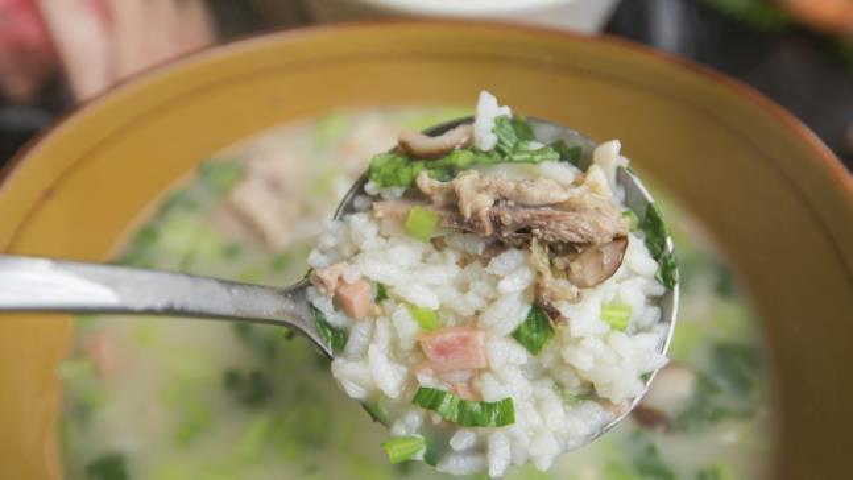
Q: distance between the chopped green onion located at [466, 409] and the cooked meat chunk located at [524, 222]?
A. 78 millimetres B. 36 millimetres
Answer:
B. 36 millimetres
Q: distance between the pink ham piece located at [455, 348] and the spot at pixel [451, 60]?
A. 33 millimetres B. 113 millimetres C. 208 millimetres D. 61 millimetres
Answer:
B. 113 millimetres
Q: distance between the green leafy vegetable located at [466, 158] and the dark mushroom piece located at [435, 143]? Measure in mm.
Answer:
7 millimetres.
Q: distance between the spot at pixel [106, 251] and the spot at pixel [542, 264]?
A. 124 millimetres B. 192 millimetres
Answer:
A. 124 millimetres
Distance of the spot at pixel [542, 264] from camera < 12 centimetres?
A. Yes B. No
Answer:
B. No
